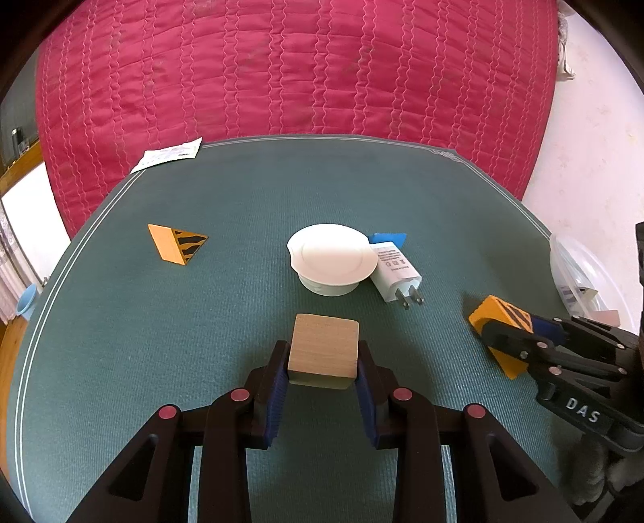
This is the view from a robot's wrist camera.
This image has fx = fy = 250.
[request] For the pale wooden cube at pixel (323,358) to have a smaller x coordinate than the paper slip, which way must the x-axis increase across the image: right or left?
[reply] Left
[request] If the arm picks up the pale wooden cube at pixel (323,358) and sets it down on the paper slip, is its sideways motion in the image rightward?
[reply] No
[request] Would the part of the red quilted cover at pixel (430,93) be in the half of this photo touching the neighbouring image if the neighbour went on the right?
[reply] Yes
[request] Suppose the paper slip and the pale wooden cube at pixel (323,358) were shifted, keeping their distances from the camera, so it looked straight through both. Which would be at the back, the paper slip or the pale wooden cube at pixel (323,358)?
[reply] The paper slip
